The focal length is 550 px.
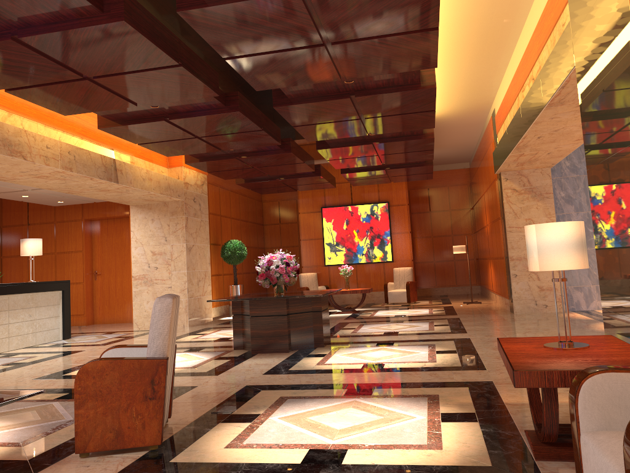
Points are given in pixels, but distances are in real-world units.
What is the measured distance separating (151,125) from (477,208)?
34.4 ft

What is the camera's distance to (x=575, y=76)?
513cm

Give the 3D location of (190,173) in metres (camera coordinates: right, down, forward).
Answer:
(-2.83, -0.94, 12.37)

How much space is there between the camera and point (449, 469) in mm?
2853

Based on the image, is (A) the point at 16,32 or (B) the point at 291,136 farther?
(B) the point at 291,136

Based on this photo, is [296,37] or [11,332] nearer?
[296,37]

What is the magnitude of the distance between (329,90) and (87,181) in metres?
4.53

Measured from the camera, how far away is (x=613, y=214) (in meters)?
4.16

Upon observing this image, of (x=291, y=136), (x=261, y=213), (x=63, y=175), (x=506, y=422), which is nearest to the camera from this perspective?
(x=506, y=422)

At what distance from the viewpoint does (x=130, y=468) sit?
125 inches

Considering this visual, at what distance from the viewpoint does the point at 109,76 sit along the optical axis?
591 cm

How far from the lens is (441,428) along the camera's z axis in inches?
140

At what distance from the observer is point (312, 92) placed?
715 cm

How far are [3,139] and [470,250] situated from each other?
13774mm

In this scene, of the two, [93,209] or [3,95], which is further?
[93,209]

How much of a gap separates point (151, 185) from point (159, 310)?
7350mm

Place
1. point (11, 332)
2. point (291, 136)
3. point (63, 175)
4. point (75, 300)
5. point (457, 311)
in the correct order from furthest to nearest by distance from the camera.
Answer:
point (75, 300) → point (291, 136) → point (457, 311) → point (11, 332) → point (63, 175)

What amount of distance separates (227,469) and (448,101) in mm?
9037

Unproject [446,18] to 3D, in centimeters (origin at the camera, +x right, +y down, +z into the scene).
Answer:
(169, -252, 702)

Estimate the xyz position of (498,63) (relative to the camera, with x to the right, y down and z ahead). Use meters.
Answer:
(2.94, -2.43, 8.74)

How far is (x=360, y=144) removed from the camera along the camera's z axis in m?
10.0

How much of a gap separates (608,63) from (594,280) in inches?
288

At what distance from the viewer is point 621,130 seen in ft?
12.7
